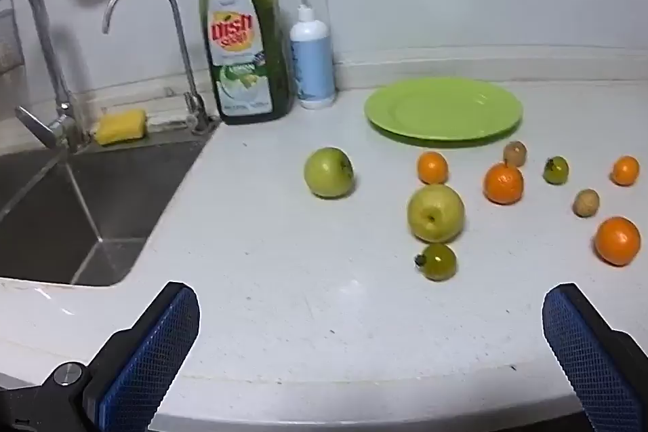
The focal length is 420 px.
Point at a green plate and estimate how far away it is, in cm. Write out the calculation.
Location: (426, 109)
Opposite edges: (365, 109), (522, 109)
Apparent size = 522 − 365 = 157 px
Real size ≈ 22.0 cm
Depth = focal length × real size / apparent size = 420 × 22.0 / 157 = 58.9 cm
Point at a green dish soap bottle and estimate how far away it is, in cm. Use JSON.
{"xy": [238, 5], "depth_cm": 51.9}
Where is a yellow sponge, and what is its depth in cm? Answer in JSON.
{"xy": [125, 125], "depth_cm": 63.7}
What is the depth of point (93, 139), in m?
0.65
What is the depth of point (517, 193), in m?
0.39
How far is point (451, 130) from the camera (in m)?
0.54
